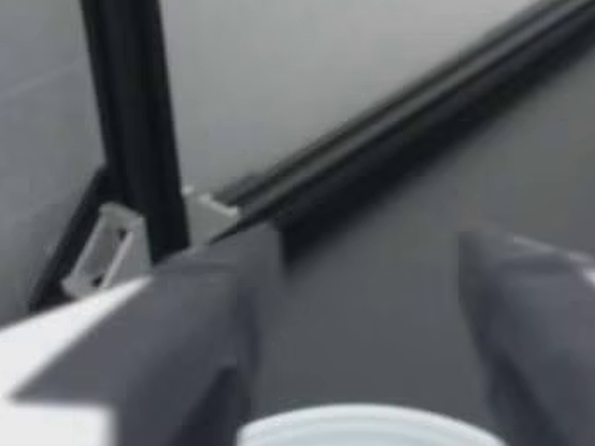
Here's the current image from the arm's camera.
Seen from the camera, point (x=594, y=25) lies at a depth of 62 centimetres.
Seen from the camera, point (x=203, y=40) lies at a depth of 43 centimetres.
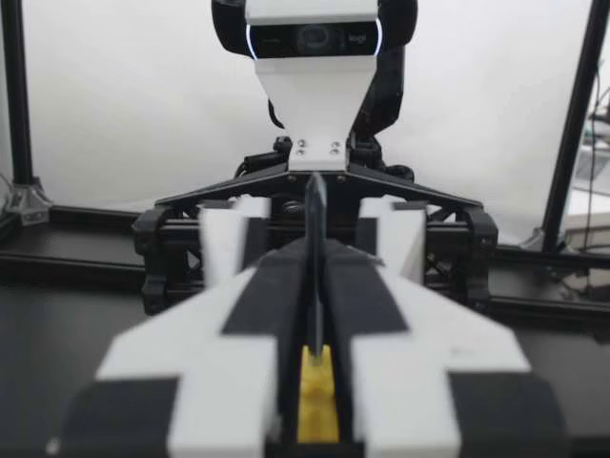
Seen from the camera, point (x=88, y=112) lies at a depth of 85 centimetres.
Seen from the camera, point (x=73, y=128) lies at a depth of 85 centimetres.
